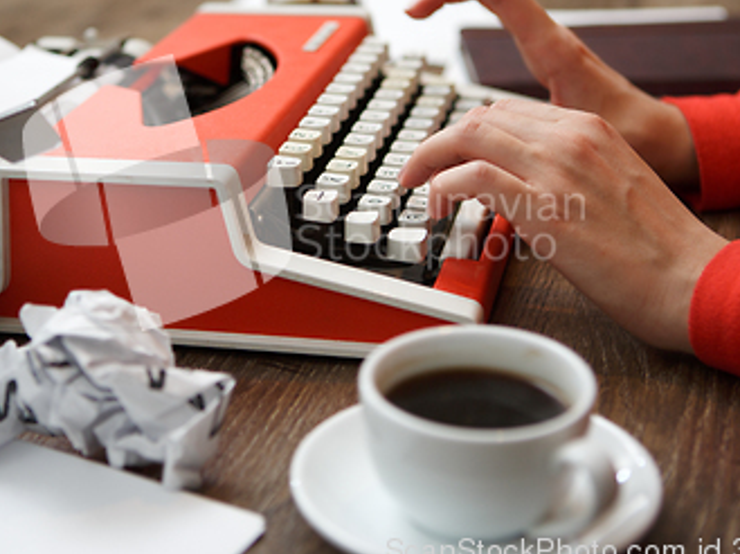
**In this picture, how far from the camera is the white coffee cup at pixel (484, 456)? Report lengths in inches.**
approximately 22.1 in

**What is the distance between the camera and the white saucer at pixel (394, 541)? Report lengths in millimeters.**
approximately 592 mm

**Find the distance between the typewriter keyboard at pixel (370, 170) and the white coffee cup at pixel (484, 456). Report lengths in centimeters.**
approximately 29.0 cm

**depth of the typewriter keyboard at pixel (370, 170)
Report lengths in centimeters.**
approximately 82.8 cm

